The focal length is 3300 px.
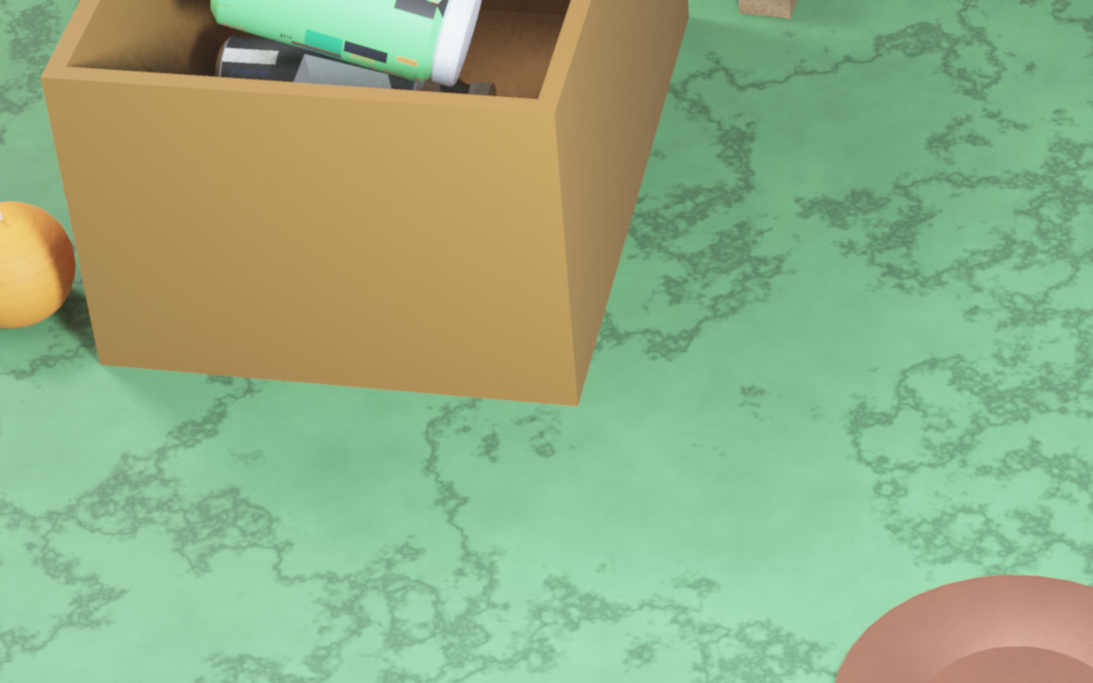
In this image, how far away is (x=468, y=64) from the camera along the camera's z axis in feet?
7.337

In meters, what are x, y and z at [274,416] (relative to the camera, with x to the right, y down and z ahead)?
(-0.164, 0.045, 1.986)

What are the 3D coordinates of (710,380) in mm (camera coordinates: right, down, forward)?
(99, 23, 1984)

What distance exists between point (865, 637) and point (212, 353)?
45.8cm

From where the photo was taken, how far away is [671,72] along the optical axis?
2.213 m

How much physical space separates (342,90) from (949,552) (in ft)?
1.410

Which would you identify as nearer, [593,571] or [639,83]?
[593,571]

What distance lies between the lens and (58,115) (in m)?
1.904

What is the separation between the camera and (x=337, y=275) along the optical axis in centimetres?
194.3

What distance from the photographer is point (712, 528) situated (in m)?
1.888

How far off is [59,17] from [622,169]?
1.578 ft

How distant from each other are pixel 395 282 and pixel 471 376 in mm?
81

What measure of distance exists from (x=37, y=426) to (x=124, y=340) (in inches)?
2.95

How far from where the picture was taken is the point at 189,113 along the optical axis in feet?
6.178

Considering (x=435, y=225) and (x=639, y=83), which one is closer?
(x=435, y=225)

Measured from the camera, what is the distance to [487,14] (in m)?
2.278

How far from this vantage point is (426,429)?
6.457 ft

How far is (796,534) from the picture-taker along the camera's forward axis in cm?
188.1

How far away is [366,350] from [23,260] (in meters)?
0.221

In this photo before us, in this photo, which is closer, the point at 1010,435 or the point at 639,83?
the point at 1010,435

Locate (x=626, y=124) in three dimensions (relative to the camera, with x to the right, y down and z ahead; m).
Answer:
(0.050, -0.135, 2.058)
